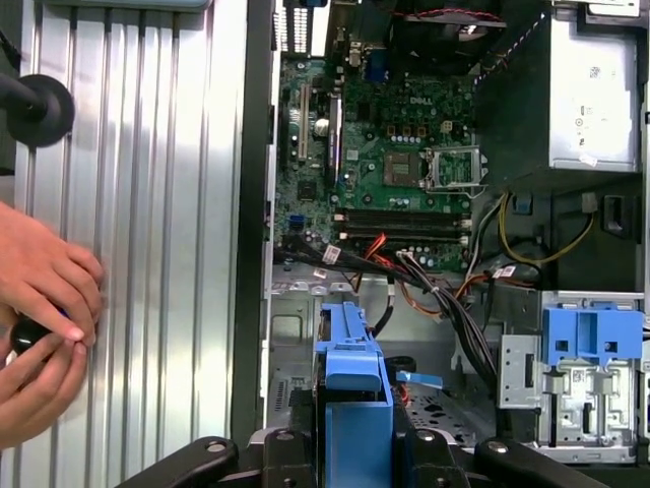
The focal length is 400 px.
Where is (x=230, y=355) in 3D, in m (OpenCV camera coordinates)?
(-0.110, 0.127, 0.476)

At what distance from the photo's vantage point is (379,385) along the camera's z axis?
124mm

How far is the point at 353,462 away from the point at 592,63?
396 mm

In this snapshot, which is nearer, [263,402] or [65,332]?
[263,402]

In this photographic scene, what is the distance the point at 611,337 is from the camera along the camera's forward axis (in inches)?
12.84

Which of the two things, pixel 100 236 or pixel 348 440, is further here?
pixel 100 236

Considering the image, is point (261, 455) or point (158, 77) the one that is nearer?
point (261, 455)

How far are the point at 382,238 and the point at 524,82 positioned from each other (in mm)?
204

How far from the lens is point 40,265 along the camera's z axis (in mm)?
422

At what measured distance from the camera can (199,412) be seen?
47.5 centimetres

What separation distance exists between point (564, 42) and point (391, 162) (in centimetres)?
19.9

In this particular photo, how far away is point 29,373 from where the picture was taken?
40.1 centimetres

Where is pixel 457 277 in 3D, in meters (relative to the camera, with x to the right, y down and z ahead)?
(0.162, 0.035, 0.485)

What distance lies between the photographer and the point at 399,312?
494 millimetres

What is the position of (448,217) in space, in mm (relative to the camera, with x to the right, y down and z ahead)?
(148, -37, 477)

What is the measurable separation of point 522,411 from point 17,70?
660mm

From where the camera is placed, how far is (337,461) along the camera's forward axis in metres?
0.121

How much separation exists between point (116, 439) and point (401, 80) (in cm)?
54.3

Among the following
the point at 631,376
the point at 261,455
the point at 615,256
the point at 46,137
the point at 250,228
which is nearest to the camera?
the point at 261,455

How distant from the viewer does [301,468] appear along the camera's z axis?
0.302ft

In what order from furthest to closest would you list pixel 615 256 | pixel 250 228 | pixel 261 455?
pixel 615 256 → pixel 250 228 → pixel 261 455

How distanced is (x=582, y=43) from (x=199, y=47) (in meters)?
0.407

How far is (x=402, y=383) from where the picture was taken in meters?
0.303
